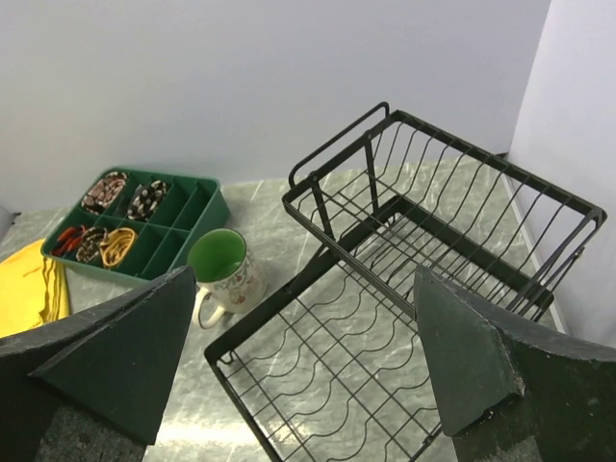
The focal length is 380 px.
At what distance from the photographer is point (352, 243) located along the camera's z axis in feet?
2.060

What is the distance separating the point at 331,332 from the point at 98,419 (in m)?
0.506

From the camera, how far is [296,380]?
21.44 inches

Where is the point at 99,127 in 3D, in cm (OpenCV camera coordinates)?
(-42.3, -19.9, 73.3)

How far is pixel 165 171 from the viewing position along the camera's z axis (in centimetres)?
82.3

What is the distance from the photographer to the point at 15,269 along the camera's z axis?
2.518 feet

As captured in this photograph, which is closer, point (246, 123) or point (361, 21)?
point (361, 21)

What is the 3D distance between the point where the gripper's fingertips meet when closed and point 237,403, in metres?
0.419

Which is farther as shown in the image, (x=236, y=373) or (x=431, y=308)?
(x=236, y=373)

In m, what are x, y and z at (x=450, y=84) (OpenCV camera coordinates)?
(0.229, -0.244, 0.634)

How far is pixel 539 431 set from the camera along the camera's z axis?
0.219 ft

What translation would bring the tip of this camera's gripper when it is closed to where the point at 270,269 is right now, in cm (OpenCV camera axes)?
(-7.5, 5.6, 53.5)

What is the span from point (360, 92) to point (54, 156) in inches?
25.84

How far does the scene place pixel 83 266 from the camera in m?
0.672

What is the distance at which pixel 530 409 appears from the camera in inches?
2.70

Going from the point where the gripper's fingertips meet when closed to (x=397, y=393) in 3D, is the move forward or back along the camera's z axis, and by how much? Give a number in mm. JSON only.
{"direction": "forward", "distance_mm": 353}

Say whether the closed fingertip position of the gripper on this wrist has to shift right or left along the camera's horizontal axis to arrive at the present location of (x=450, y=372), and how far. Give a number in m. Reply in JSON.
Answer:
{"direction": "right", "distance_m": 0.044}

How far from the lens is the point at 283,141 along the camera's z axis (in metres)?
0.744

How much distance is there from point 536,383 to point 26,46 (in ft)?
2.648

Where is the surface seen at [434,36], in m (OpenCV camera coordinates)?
(0.181, -0.294, 0.571)

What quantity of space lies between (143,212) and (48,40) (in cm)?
31.6

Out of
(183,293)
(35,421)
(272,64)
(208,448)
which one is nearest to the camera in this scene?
(35,421)

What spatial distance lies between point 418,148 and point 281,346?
0.459 meters

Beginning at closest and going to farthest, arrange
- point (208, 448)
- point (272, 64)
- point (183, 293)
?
point (183, 293) → point (208, 448) → point (272, 64)

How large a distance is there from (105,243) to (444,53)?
68.1 cm

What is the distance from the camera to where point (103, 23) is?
1.872 feet
